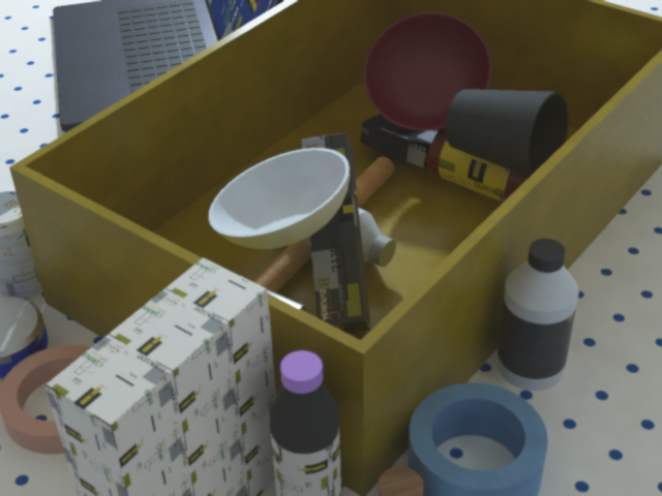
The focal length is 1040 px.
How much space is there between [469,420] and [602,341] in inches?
7.09

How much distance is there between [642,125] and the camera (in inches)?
43.12

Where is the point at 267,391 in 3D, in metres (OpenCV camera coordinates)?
(-0.049, 0.111, 0.808)

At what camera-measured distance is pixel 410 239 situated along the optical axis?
111.6 centimetres

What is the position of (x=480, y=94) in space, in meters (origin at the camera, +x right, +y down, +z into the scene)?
(0.155, -0.160, 1.088)

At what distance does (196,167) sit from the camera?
1154 millimetres

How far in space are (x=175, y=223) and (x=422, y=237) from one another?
0.890ft

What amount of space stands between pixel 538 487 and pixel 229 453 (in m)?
0.26

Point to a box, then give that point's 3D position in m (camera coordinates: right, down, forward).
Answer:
(340, 253), at (0.009, 0.005, 0.988)

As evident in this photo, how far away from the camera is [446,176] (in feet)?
3.84

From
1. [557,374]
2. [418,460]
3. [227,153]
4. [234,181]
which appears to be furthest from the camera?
[227,153]

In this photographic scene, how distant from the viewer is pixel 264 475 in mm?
859

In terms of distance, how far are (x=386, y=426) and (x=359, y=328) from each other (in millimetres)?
160

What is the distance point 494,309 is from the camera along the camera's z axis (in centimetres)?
94.5

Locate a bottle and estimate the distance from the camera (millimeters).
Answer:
[537,318], 895 millimeters

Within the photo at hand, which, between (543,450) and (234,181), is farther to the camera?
(234,181)

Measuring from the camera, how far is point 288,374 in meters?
0.74

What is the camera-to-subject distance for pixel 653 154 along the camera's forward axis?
3.837 ft

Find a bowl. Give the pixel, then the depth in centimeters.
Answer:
[424,68], 120.8 centimeters

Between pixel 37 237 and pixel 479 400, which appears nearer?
pixel 479 400
